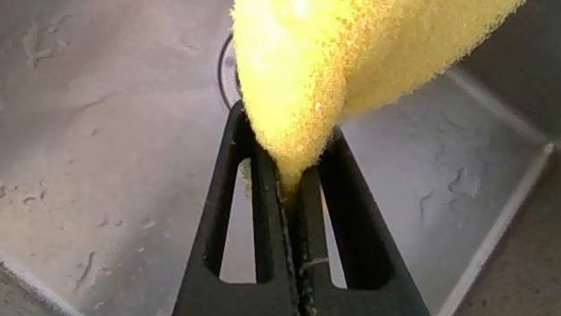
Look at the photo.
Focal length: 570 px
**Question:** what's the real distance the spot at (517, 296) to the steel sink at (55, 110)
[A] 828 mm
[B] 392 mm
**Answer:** B

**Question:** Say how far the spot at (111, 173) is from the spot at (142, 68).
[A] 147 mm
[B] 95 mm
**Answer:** B

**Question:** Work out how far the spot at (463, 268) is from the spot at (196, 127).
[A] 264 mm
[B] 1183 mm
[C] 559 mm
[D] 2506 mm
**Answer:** A

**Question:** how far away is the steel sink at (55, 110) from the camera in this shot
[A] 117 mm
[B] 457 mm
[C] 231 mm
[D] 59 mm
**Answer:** B

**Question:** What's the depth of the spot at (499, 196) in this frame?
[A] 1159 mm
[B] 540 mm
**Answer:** B

